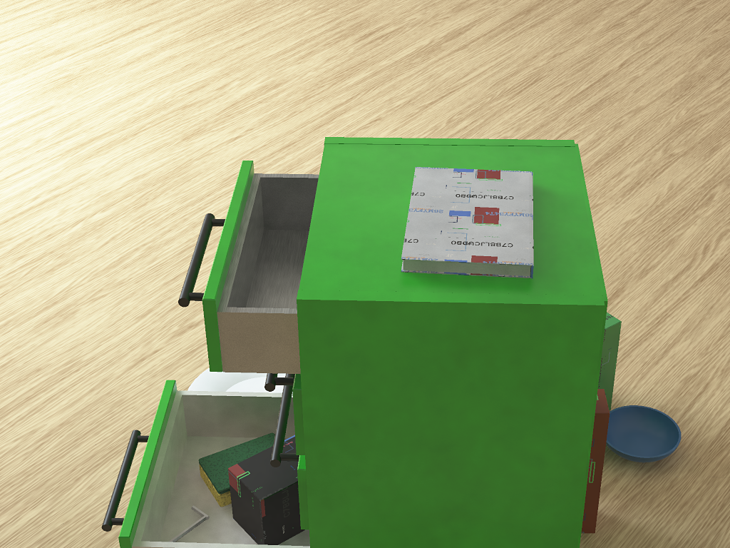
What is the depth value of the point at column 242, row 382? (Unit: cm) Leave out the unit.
181
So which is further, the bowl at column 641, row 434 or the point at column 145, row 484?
bowl at column 641, row 434
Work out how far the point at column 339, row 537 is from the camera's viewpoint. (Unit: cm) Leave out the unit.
123
